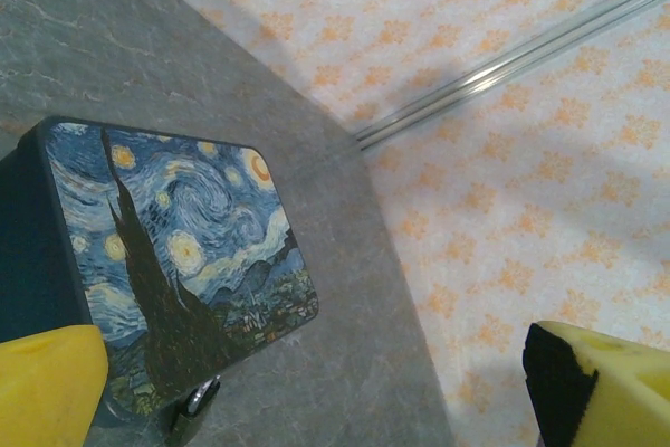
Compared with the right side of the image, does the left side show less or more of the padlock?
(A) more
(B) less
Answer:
(A)
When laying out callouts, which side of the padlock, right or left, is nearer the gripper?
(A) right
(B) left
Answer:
(A)
